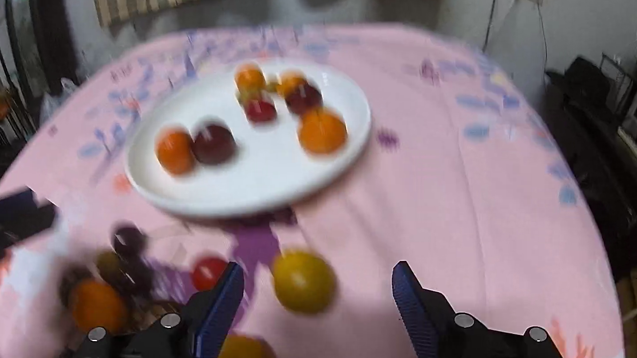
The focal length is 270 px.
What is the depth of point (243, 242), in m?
0.201
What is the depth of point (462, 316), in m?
0.073
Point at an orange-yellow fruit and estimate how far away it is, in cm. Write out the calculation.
Position in the image: (323, 130)
Endpoints: (300, 125), (346, 138)
Size in the image = √((346 - 300)² + (138 - 125)²) = 48 px
Physical size ≈ 4.3 cm
Depth = focal length · physical size / size in the image = 270 · 4.3 / 48 = 24.2 cm
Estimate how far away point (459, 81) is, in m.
0.355
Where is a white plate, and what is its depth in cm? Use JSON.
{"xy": [271, 173], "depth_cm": 24.0}
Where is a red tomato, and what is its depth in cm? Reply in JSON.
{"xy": [207, 271], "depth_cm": 16.2}
